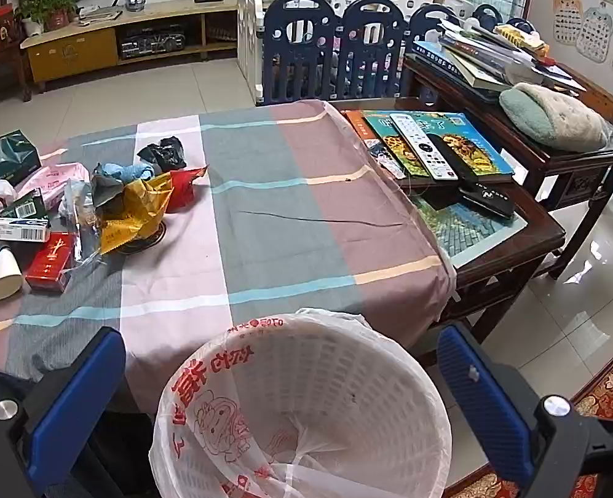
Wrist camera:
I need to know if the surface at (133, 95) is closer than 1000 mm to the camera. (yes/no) No.
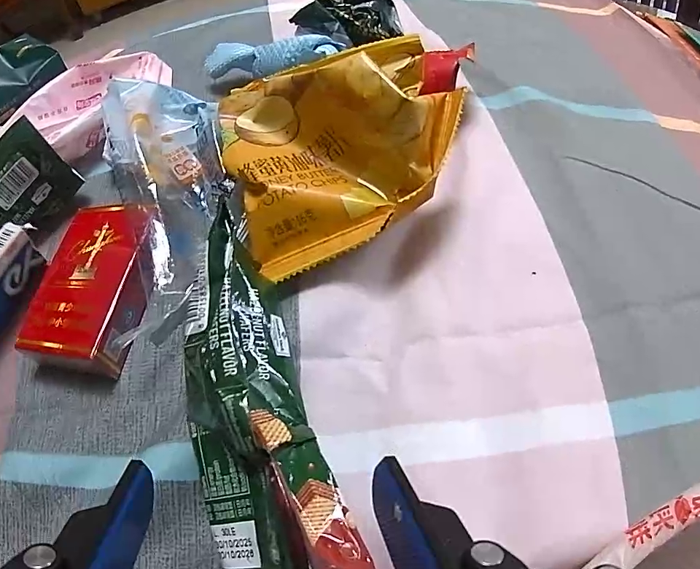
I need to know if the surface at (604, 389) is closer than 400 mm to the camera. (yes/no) Yes.
